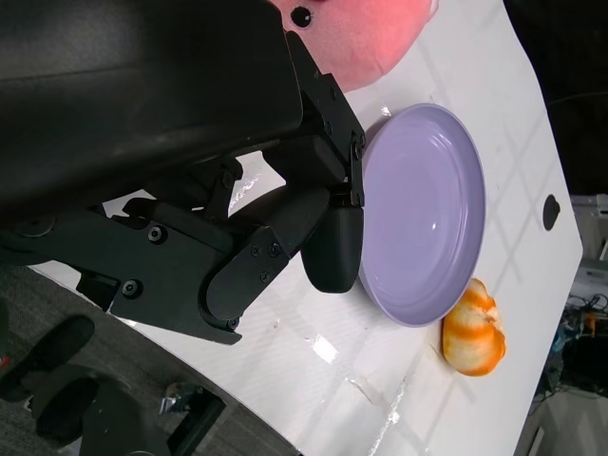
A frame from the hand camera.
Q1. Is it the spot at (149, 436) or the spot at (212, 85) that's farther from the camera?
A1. spot at (149, 436)

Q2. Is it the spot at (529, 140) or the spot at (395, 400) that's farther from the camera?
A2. spot at (529, 140)

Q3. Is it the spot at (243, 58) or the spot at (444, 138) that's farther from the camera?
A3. spot at (444, 138)

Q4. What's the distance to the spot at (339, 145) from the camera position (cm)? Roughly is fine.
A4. 13

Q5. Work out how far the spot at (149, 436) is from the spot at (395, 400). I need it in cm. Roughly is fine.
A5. 30

